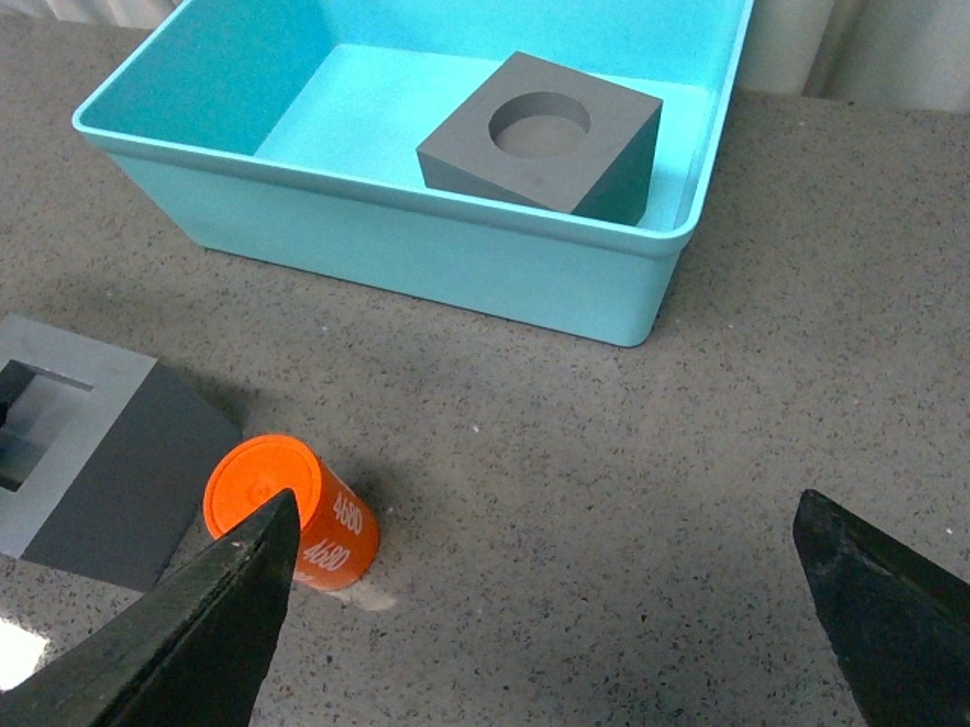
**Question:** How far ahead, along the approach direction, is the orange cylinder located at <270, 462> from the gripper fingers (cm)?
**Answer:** Approximately 10.2 centimeters.

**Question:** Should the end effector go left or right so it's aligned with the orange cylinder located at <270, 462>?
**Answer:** Left, as far as I can tell.

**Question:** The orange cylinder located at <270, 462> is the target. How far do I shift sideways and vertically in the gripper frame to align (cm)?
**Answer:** The gripper should go 8.9 centimeters to the left and 7.3 centimeters down.

